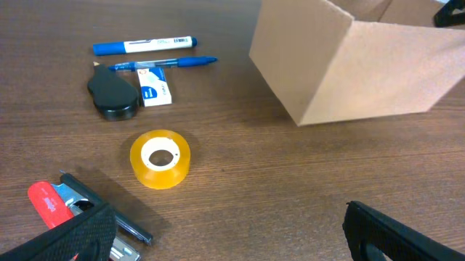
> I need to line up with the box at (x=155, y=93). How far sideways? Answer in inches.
Maybe 3.4 inches to the left.
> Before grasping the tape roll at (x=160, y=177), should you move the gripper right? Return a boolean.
False
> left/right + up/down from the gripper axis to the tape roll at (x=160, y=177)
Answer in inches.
It's 2.5 inches to the left and 2.2 inches down.
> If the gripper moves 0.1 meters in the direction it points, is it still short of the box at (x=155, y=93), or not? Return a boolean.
True
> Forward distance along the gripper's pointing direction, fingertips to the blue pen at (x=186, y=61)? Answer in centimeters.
The blue pen at (x=186, y=61): 25.7 centimeters.
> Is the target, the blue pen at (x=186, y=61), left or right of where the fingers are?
For the blue pen at (x=186, y=61), it's left.
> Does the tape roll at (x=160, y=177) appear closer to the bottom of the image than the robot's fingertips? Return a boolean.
False.
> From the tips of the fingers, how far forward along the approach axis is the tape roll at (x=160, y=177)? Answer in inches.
Estimated 3.8 inches.
